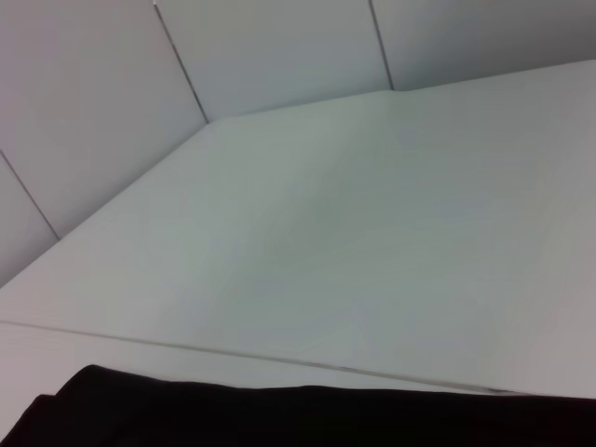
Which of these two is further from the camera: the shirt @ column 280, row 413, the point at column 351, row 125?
point at column 351, row 125
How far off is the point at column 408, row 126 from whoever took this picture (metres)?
0.784
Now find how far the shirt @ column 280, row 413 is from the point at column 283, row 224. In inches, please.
11.3
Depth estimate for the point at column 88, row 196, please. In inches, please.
37.1
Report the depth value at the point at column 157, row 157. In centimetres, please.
104.5
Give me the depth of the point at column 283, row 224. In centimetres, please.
66.3
